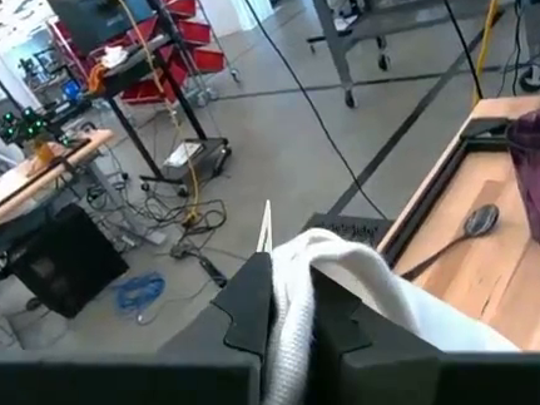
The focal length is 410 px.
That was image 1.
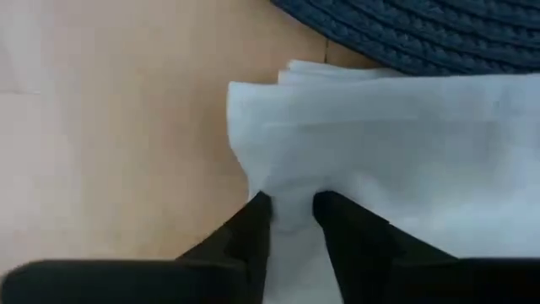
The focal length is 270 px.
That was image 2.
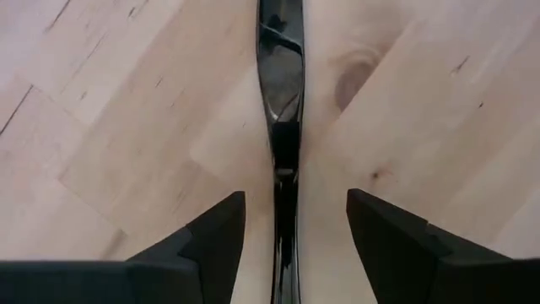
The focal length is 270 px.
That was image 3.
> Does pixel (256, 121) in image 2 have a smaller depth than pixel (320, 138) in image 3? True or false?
True.
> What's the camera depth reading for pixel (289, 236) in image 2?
0.1 meters.
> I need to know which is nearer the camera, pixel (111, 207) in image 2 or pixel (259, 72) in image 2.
Pixel (259, 72) in image 2.
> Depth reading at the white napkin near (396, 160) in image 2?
0.1 meters.
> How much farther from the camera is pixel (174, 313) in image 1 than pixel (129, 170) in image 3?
1.8 meters.
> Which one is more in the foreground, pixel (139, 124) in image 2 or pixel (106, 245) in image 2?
Pixel (139, 124) in image 2.
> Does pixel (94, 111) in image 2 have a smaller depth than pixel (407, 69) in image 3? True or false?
True.
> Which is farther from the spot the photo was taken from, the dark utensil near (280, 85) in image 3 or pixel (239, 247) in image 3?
The dark utensil near (280, 85) in image 3.
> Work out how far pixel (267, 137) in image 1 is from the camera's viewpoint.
3.1 meters.
